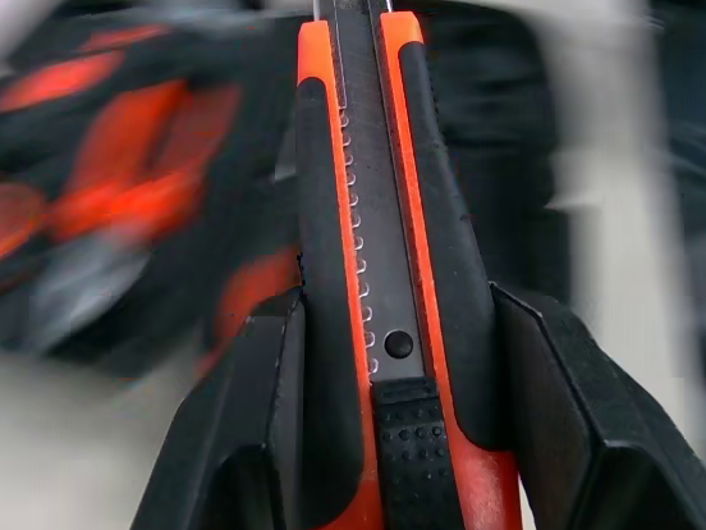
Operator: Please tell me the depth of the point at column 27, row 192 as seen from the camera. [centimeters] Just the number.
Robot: 20.7
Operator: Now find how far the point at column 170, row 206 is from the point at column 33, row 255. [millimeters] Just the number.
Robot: 53
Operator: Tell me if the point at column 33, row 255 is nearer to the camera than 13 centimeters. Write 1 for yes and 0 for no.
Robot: 0
